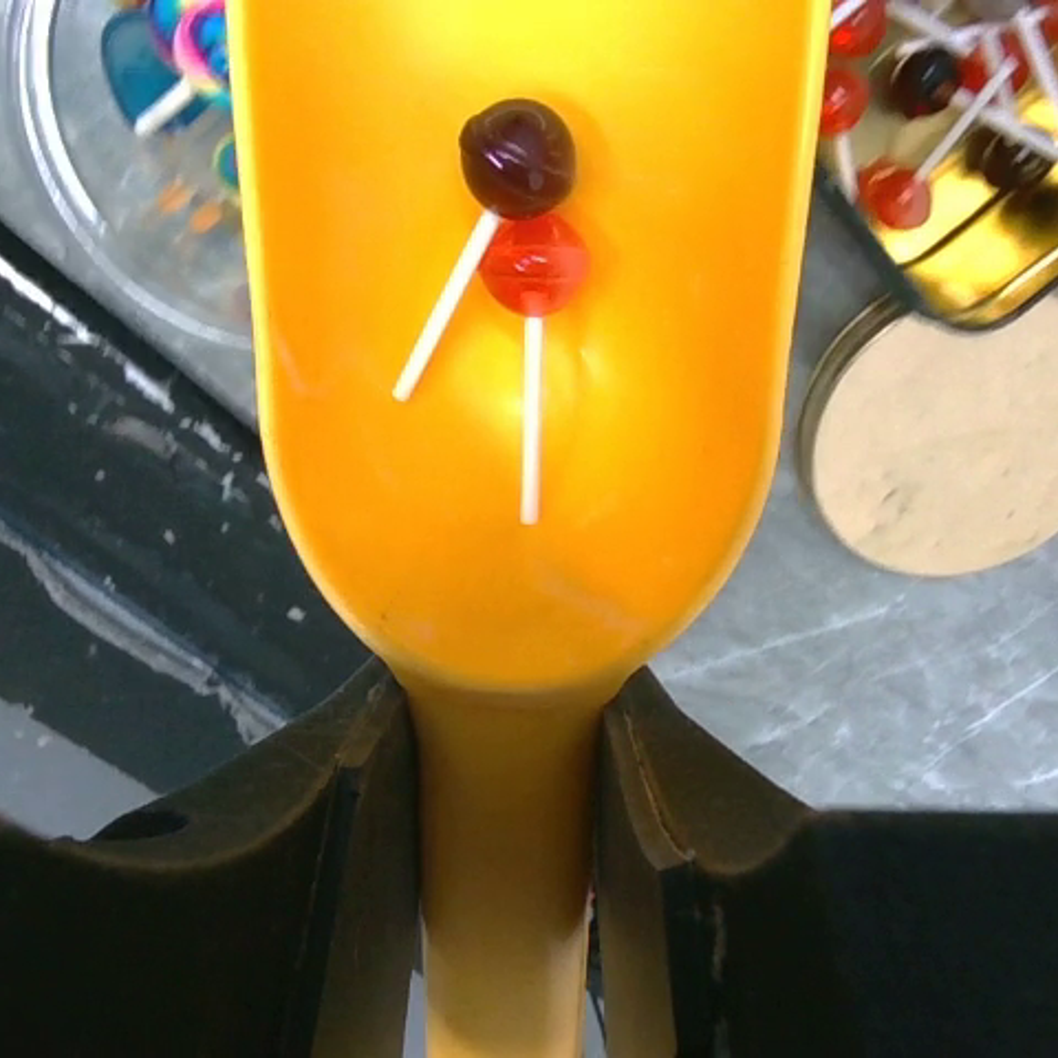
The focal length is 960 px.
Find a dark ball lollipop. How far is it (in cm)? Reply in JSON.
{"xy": [516, 137], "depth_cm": 10.0}
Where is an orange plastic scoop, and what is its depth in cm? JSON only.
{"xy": [510, 611], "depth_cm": 10.9}
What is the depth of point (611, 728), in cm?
10.1
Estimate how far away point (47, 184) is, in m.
0.220
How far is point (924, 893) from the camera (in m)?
0.032
